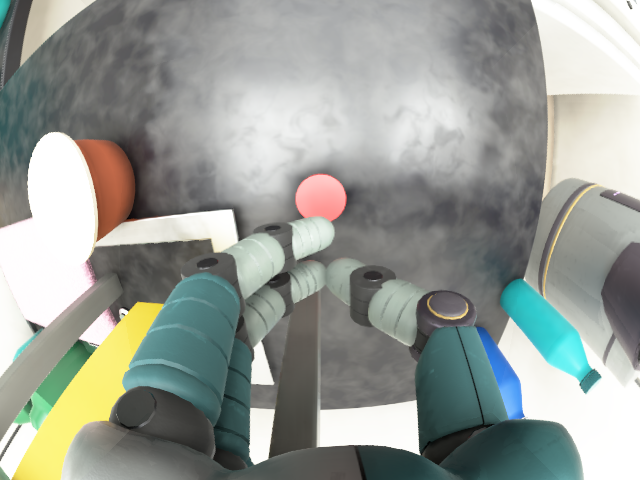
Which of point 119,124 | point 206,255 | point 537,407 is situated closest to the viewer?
point 206,255

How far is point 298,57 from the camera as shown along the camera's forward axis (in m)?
0.244

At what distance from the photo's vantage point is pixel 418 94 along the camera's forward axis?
10.18 inches

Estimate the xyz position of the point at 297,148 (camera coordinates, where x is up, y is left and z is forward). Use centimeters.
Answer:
(10.8, 2.7, 28.7)

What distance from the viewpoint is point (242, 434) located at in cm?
7.5

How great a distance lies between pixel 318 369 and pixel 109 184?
1.020ft

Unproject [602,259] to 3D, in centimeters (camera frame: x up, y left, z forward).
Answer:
(-3.5, -51.0, 25.4)

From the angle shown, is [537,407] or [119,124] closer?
[119,124]

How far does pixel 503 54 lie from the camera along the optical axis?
0.224 meters

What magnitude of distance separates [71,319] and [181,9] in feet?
1.486

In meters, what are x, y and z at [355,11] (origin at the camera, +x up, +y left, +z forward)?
(0.275, -0.043, 0.218)

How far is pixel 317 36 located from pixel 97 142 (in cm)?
31.1

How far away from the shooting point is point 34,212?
19.3 centimetres

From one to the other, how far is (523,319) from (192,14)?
2.132ft

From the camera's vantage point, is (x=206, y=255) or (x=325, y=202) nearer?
(x=206, y=255)

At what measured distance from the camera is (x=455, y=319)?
0.112 meters

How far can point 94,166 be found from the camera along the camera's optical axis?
20.6 cm

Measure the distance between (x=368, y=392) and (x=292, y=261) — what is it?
0.443 metres

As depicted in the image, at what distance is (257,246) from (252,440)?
0.599 metres

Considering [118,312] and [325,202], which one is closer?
[325,202]

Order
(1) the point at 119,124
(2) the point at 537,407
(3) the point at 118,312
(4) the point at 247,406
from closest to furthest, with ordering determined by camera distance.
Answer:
(4) the point at 247,406, (1) the point at 119,124, (3) the point at 118,312, (2) the point at 537,407

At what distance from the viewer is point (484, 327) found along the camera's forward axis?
0.398 m

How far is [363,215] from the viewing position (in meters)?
0.318
